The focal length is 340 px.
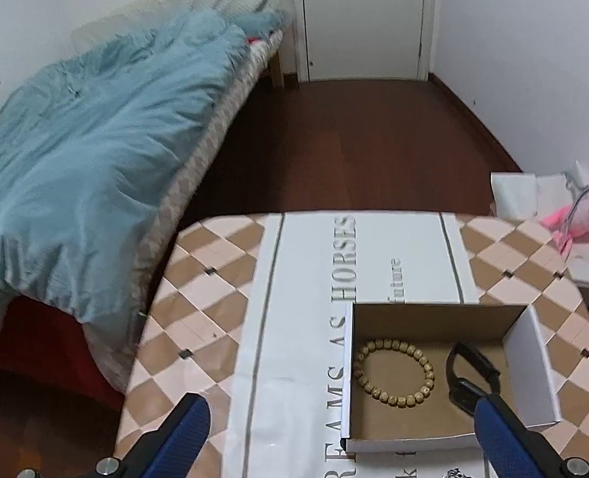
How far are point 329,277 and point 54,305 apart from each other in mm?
367

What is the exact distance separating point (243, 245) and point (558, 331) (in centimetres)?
42.4

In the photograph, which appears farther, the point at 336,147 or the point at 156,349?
the point at 336,147

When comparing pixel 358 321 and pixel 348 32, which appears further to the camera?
pixel 348 32

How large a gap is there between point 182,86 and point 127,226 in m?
0.44

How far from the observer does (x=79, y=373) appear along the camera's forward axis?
1.535 ft

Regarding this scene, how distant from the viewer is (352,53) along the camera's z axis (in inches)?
82.29

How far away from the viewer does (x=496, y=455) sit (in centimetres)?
7.2

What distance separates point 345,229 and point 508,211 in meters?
0.66

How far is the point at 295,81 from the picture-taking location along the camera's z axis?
227.4cm

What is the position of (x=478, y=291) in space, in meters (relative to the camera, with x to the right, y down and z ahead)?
(0.220, 0.057, 0.354)

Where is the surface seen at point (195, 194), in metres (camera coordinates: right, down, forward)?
(-0.416, -0.196, 1.369)

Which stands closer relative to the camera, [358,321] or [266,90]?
[358,321]

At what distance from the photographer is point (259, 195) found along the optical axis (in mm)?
1302

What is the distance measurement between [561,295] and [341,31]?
7.305 ft

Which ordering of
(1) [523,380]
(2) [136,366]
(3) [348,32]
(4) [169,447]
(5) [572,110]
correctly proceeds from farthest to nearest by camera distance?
(3) [348,32] → (5) [572,110] → (2) [136,366] → (1) [523,380] → (4) [169,447]

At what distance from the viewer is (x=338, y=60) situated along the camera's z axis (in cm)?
214.4

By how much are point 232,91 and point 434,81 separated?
5.661 feet

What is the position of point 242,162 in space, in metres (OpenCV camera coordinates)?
(-0.241, -0.355, 1.504)

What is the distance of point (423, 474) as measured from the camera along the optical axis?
223 millimetres

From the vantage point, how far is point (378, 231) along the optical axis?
443mm

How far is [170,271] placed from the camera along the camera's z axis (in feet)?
1.44

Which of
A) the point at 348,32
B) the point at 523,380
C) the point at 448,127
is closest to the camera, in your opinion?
the point at 523,380
